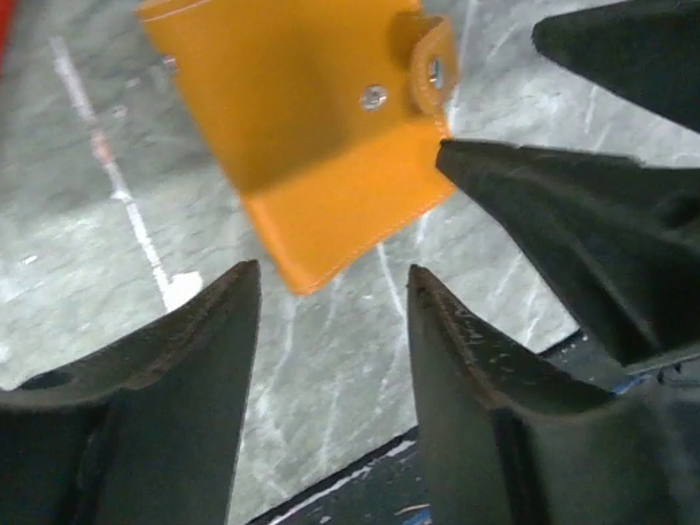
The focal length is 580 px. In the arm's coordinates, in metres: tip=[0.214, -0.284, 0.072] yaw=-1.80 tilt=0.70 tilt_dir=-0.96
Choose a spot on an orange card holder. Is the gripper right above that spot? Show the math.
Orange card holder: pixel (313, 55)
Going straight down, the gripper lands at: (273, 218)
Offset right in the picture ~ 0.013 m
Offset up in the picture ~ 0.049 m
Picture right, in the arm's axes = (cos(yaw), sin(yaw)) = (cos(-1.80), sin(-1.80)) = (-0.227, -0.974)
Picture up, in the arm's axes = (-sin(yaw), cos(yaw)) = (0.974, -0.227)
Move = offset right * picture right + offset up * picture up = 0.013 * (-0.227, -0.974) + 0.049 * (0.974, -0.227) = (0.045, -0.024) m
Target = tip + move = (0.214, -0.284) + (0.045, -0.024) = (0.259, -0.308) m
Length of the move = sqrt(0.045**2 + (-0.024)**2) = 0.051 m
Lined up (within 0.02 m)? 0.051 >= 0.02, so no
